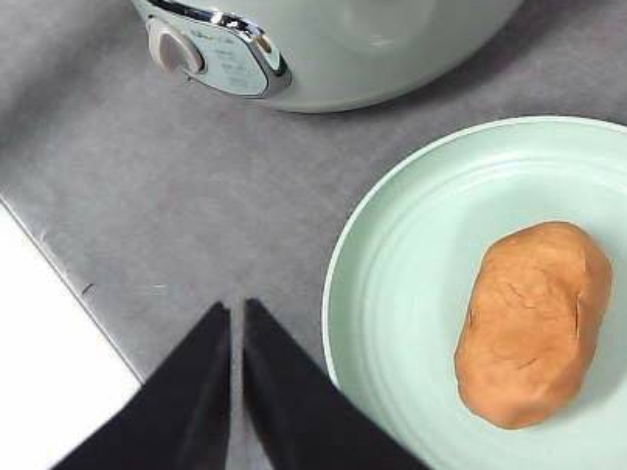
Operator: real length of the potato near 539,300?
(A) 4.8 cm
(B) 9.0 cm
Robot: B
